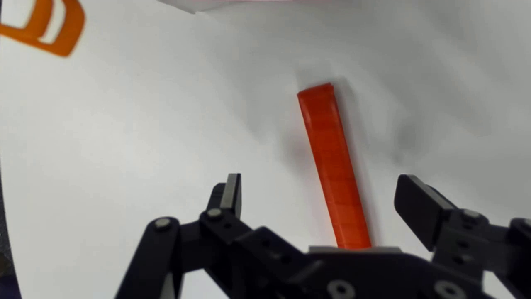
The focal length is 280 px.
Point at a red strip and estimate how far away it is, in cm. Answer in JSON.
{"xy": [335, 166], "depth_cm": 17.0}
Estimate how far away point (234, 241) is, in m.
0.096
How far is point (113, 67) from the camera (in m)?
0.196
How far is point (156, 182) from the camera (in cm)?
20.7
